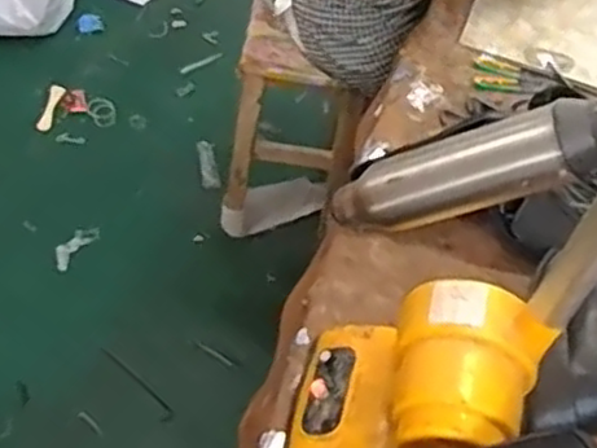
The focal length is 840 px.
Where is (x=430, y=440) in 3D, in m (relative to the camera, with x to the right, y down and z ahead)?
(0.111, 0.183, 0.752)

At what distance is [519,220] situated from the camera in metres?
1.046

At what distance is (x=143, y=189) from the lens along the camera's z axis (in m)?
1.947

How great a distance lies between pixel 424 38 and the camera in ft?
4.113

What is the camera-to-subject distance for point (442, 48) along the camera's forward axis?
1244mm

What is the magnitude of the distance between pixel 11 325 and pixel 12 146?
0.489 metres

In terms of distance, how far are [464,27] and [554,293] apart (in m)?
0.658

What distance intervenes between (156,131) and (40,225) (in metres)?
0.374

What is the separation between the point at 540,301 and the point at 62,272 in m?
1.266

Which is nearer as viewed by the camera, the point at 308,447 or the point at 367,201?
the point at 367,201

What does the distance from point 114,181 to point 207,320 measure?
440 mm

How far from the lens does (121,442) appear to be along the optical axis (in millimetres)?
1620

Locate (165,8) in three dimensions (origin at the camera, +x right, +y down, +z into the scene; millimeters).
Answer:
(-377, -607, 2293)

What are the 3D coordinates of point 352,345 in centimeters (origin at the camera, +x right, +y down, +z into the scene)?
(5.4, 12.3, 89.5)

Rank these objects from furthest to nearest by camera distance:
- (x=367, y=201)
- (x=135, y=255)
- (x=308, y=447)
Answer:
1. (x=135, y=255)
2. (x=308, y=447)
3. (x=367, y=201)

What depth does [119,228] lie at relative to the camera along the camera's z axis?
1859 mm

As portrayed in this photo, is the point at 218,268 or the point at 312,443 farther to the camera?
the point at 218,268

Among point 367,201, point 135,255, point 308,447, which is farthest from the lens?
point 135,255

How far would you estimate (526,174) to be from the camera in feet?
1.928

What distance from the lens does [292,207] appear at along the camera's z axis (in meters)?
1.857

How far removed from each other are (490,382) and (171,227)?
47.60 inches

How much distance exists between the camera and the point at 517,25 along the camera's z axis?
1268 mm

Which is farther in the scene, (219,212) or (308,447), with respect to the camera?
(219,212)
